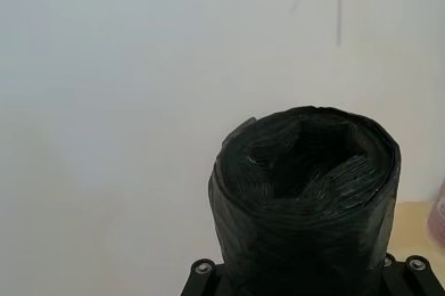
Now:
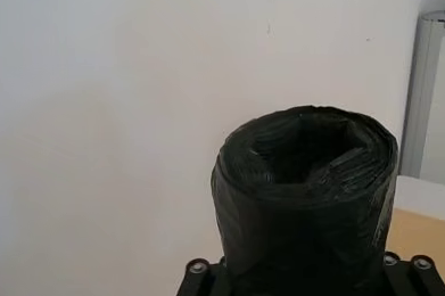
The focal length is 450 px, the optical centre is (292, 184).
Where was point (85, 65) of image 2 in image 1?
[225, 115]
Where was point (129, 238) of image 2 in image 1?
hidden
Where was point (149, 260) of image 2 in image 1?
hidden
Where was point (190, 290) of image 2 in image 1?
on the gripper
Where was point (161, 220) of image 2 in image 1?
hidden
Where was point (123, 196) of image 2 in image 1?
hidden
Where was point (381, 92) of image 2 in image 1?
[434, 117]
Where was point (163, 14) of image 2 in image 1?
[266, 79]
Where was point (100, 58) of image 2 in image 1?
[233, 110]
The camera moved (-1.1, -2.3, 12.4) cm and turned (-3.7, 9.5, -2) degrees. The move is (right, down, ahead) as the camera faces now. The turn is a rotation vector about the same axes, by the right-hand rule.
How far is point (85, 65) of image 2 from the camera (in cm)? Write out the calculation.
In image 1: (225, 115)
Lens distortion: small
Corrected for the turn = (225, 115) rotated by (3.7, -9.5, 2) degrees = (148, 78)
Disparity in x = 148 - 85 = 63 px
Pixels from centre = 148 - 292 = -144 px
Depth = (focal length * move right - pixels from centre * move ahead) / disparity = (450 * (-1.1) - (-144) * 12.4) / 63 = (-495 - (-1785.6)) / 63 = 1290.6 / 63 = 20.5 cm
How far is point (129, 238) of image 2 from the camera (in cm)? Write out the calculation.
In image 1: hidden, so can't triangulate
Depth: about 24.7 cm
